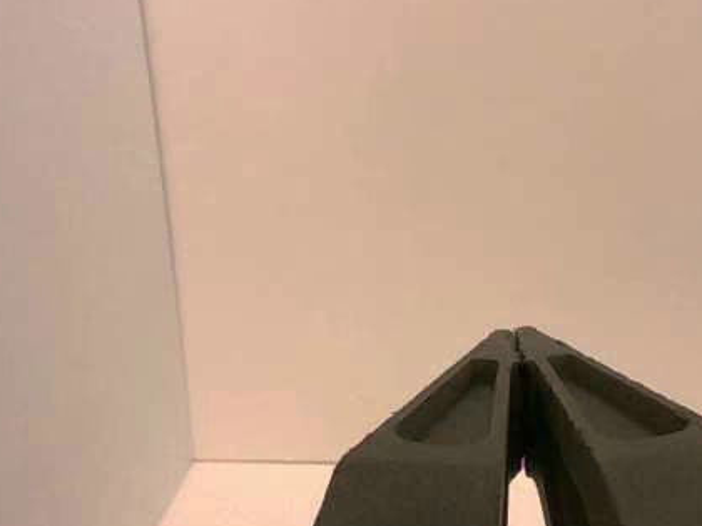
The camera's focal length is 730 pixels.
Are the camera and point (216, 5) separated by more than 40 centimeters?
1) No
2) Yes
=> 2
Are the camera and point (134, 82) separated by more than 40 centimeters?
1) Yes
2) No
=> 1
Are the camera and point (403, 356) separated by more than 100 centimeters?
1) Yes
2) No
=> 2
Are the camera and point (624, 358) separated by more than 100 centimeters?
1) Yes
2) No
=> 2
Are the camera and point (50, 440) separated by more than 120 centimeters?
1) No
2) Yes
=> 1
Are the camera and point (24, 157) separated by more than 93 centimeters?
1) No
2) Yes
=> 1
